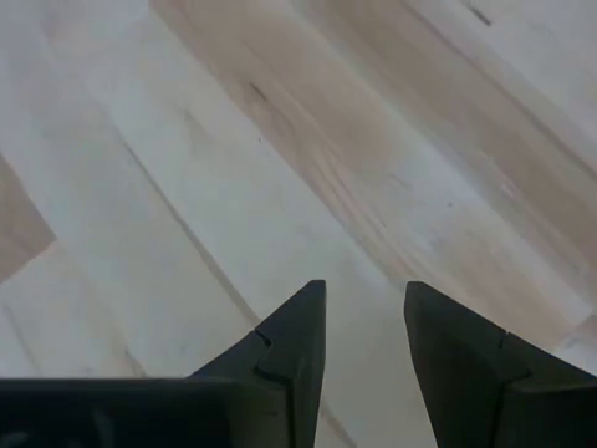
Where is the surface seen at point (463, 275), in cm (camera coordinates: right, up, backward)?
(5.7, -1.8, -13.4)

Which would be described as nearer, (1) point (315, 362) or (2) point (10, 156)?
(1) point (315, 362)

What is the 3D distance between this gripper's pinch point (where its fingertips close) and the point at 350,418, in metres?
0.051

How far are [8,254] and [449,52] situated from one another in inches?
7.41

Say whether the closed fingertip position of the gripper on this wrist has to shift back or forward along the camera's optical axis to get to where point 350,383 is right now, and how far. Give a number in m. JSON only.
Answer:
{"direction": "forward", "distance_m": 0.026}

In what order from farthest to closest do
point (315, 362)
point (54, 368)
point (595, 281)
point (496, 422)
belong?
1. point (54, 368)
2. point (595, 281)
3. point (315, 362)
4. point (496, 422)

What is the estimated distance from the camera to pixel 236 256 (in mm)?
149

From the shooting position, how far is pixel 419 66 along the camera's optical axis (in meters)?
0.152

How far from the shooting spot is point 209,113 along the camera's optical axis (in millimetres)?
163

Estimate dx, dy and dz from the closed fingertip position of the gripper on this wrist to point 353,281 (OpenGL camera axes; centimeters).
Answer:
(0.1, -0.1, -3.3)

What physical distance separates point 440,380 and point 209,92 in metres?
0.136

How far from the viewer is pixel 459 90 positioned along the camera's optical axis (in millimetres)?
147

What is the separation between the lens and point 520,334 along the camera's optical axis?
0.419 ft

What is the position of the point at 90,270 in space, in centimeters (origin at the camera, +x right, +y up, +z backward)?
(-7.8, -1.8, -15.8)

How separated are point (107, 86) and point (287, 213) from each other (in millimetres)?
95

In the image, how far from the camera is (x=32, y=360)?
155 millimetres

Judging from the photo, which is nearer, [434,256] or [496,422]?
[496,422]

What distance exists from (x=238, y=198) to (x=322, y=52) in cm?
6.7

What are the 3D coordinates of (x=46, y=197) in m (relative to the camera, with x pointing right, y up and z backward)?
(-0.100, 0.011, -0.168)

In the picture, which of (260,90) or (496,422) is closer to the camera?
(496,422)

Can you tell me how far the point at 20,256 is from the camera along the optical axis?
16.4 cm

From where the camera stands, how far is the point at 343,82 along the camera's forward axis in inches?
6.13

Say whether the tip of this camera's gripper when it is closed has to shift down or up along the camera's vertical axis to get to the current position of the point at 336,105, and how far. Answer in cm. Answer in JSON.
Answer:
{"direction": "up", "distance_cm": 6.5}

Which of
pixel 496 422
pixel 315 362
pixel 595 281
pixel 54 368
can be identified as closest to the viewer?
pixel 496 422

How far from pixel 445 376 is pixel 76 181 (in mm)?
155

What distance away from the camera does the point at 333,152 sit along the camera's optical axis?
0.496ft

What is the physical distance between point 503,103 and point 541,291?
2.71 inches
